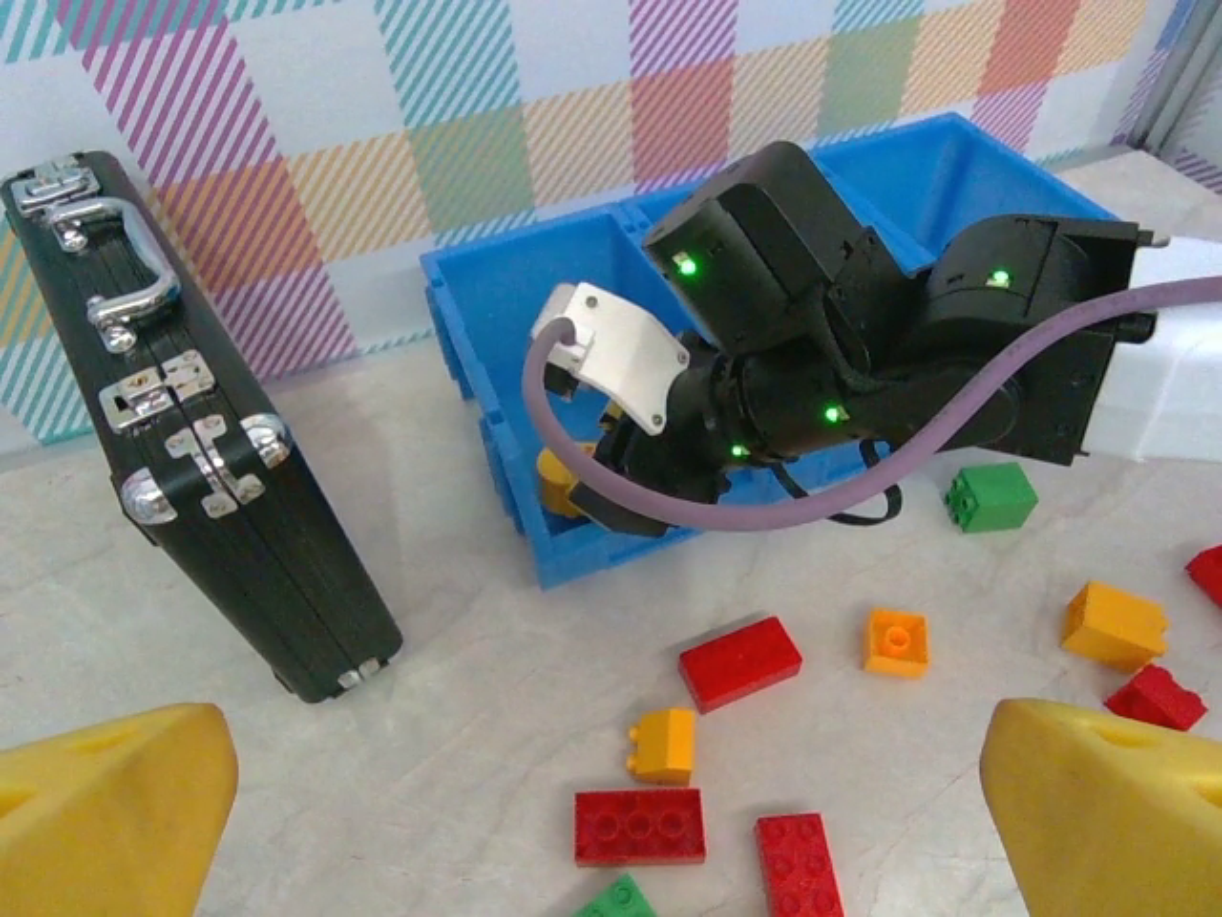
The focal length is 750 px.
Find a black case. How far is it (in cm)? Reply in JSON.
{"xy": [210, 476], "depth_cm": 28.1}
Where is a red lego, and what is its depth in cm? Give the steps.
Pixel: (732, 667)
Edges: (688, 685), (792, 641)
Size in pixels = sqrt((792 - 688)**2 + (685 - 641)**2) = 113 px
Actual size ~ 6.5 cm
Distance from the camera = focal length * actual size / size in pixels = 750 * 6.5 / 113 = 43.1 cm
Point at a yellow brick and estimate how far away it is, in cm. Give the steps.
Pixel: (663, 736)
Edges: (660, 781), (662, 710)
Size in pixels = sqrt((662 - 660)**2 + (781 - 710)**2) = 71 px
Actual size ~ 3.5 cm
Distance from the camera = focal length * actual size / size in pixels = 750 * 3.5 / 71 = 37.0 cm
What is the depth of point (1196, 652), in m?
0.432
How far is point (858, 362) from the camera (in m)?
0.276
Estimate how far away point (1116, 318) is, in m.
0.224
